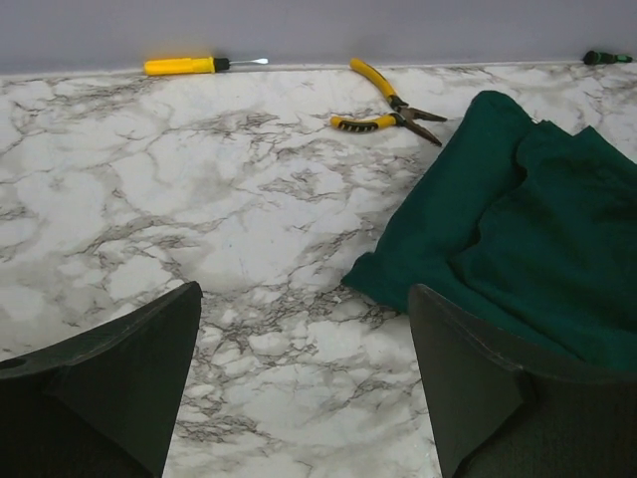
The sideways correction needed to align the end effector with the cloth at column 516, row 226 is 21.8 centimetres right.
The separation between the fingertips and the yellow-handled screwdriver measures 42.6 centimetres.
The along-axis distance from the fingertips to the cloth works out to 20.4 centimetres.
